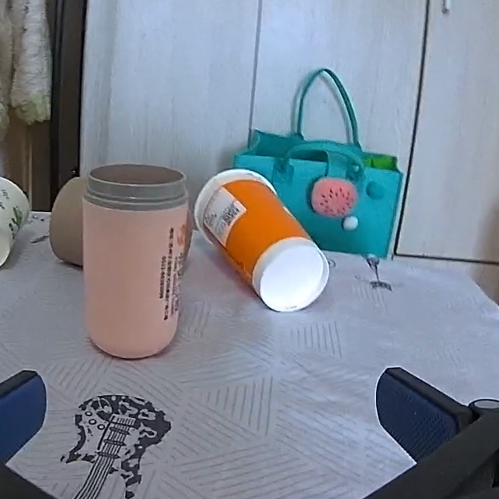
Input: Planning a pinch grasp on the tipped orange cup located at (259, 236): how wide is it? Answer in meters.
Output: 0.067 meters
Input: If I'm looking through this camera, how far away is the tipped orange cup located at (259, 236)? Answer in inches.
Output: 16.2 inches
